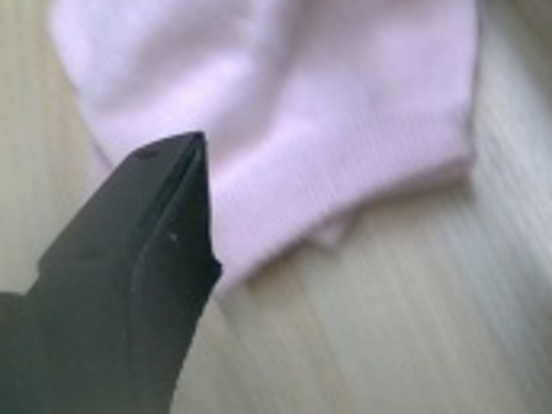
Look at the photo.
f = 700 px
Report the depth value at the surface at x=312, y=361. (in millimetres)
Close to 151 millimetres.

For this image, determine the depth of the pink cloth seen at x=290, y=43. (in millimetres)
It's about 151 millimetres away.

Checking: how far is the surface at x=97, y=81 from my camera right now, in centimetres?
Around 16.2 centimetres.

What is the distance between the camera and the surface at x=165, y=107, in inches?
About 6.2 inches.

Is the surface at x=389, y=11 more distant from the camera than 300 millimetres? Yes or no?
No

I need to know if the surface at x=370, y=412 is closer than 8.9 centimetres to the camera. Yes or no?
No

